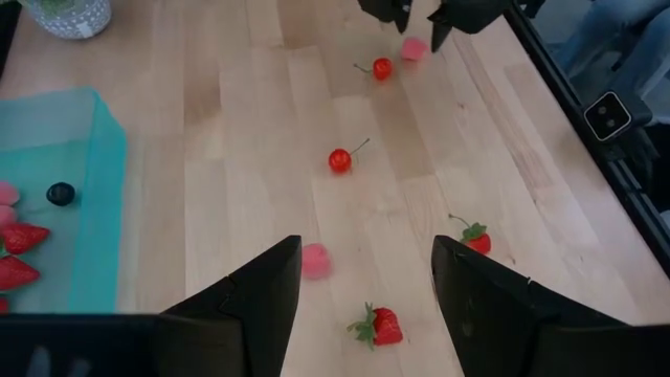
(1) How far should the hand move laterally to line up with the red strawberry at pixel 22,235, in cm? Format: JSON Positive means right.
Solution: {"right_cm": -32.4}
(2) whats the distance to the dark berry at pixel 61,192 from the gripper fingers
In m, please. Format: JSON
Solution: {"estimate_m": 0.394}
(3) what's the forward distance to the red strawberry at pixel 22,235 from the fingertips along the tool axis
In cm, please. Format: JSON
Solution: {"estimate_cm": 20.1}
